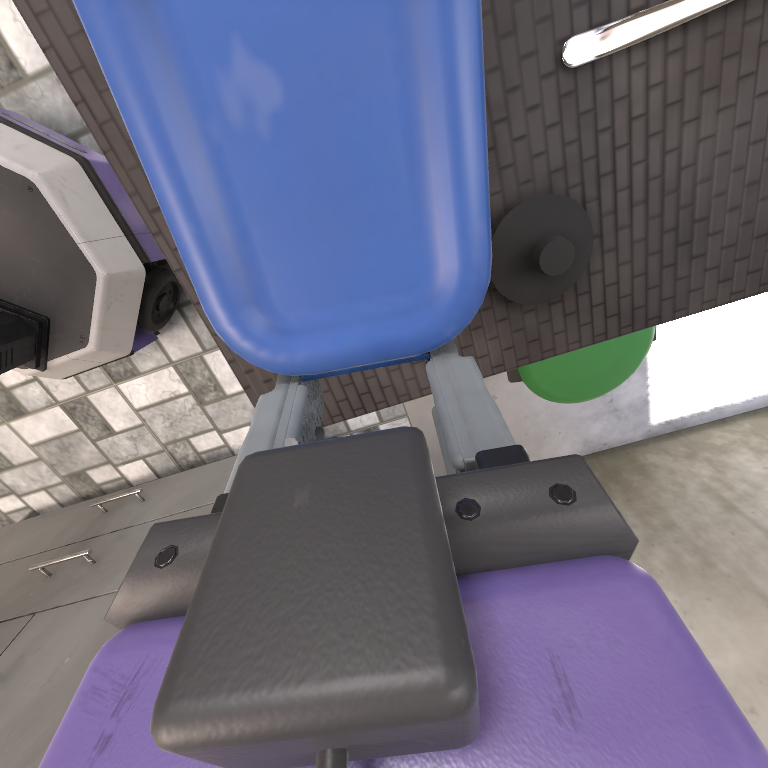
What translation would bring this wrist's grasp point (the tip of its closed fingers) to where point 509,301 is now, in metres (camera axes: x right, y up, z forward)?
(0.090, 0.045, 0.073)

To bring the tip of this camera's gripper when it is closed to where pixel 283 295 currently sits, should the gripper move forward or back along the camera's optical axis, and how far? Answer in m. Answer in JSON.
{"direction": "back", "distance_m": 0.040}

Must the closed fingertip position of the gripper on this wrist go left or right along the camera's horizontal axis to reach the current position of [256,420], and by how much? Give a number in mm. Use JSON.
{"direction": "left", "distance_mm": 36}

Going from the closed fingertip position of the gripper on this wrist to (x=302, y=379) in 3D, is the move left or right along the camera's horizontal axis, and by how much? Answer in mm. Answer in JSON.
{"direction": "left", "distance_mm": 25}

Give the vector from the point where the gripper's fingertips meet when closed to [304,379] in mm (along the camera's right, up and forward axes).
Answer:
(-24, -8, -26)

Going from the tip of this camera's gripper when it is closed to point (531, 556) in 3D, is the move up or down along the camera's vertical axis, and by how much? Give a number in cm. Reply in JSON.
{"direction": "down", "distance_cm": 3.8}

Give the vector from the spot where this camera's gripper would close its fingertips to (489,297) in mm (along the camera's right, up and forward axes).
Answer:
(76, 47, 72)

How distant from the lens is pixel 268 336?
0.12 meters

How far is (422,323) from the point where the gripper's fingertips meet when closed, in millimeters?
44

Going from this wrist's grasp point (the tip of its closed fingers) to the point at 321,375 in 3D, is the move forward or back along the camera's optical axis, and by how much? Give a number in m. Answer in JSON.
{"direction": "back", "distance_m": 0.026}

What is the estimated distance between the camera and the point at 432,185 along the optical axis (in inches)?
4.13

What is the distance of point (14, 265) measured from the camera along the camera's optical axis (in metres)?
0.65

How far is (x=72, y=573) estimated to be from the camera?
0.83 m

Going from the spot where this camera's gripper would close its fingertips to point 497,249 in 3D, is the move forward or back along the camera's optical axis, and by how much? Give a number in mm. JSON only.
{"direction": "forward", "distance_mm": 46}

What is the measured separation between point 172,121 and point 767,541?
127.6 centimetres

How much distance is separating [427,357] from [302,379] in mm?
48

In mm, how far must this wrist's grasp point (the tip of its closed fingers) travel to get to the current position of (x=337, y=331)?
38

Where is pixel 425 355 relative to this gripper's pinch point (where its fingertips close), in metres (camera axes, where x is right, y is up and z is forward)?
(0.022, 0.001, -0.029)

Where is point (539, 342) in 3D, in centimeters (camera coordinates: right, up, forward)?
(10.9, 2.9, 24.5)
